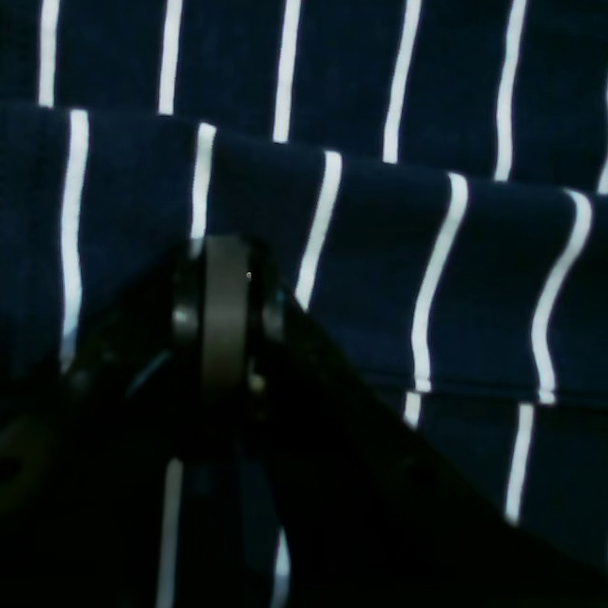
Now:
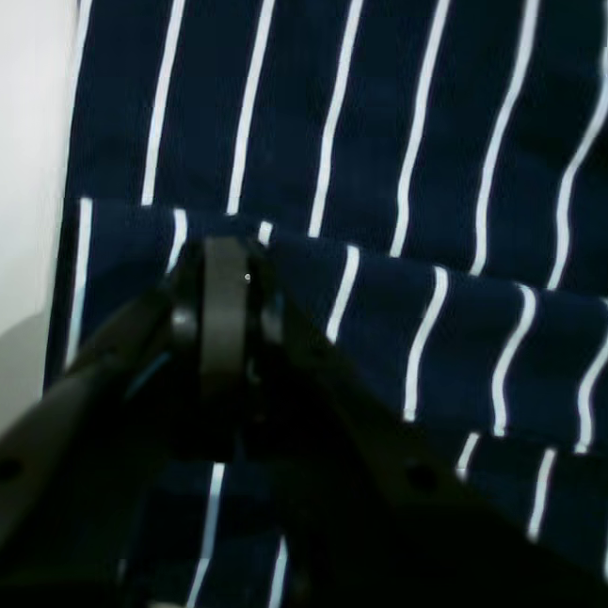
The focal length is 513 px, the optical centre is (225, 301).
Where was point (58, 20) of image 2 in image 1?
out of view
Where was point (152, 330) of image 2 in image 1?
on the gripper
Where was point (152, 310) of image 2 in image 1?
on the gripper
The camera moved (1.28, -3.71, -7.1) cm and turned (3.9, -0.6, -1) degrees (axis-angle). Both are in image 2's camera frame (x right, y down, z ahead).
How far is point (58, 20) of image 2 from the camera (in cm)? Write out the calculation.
Same point in image 1: out of view, so can't triangulate
Depth by eye ≈ 15.3 cm
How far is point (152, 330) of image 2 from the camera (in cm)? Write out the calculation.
Same point in image 1: it moves with the camera, so can't triangulate
Depth by eye ≈ 9.4 cm
